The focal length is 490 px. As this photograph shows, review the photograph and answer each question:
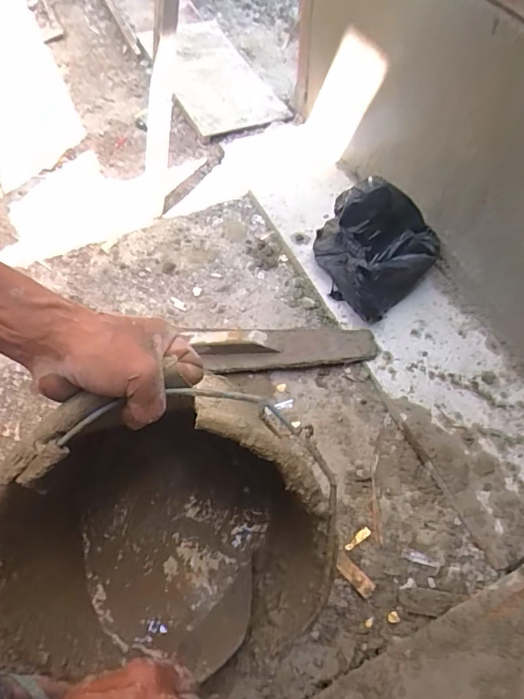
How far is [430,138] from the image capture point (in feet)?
3.771

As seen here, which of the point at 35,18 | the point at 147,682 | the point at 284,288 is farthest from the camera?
the point at 35,18

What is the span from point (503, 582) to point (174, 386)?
29.41 inches

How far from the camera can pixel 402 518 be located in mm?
935

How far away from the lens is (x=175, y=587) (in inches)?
19.97

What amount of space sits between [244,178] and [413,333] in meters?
0.747

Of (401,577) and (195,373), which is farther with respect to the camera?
(401,577)

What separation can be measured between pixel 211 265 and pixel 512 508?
33.97 inches

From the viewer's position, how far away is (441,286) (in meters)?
1.204

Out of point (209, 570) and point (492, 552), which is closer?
point (209, 570)

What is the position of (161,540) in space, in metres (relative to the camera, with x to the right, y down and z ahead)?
(-0.110, 0.209, 0.531)

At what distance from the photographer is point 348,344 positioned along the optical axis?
3.560ft

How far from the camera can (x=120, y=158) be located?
152.4 cm

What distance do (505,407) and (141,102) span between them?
150.5 cm

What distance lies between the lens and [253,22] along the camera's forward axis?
7.360 feet

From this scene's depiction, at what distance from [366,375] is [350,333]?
0.333ft

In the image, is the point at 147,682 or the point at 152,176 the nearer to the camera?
the point at 147,682

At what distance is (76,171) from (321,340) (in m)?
0.985

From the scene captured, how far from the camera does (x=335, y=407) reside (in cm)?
104.9

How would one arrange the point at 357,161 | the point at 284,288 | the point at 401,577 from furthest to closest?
the point at 357,161, the point at 284,288, the point at 401,577

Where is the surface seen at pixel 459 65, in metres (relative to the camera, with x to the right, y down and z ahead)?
(0.400, -0.575, 0.984)

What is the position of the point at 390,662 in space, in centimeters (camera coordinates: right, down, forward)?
(20.0, 48.7, 75.6)

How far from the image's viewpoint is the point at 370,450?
1.001 meters
